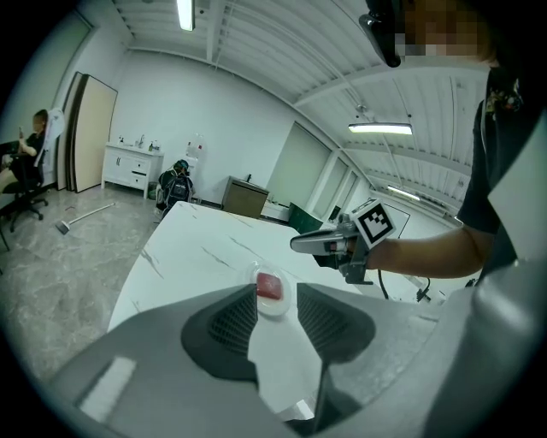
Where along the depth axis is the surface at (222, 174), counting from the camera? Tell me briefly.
About 2.53 m from the camera.
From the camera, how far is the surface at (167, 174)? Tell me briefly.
I'd estimate 1.35 m.
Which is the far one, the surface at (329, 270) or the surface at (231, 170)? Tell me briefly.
the surface at (231, 170)
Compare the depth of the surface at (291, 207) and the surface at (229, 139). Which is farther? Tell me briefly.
The surface at (291, 207) lies farther out.
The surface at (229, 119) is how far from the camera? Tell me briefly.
Roughly 2.11 m.
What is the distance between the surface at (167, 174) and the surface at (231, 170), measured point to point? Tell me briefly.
Around 1.39 m, point to point.
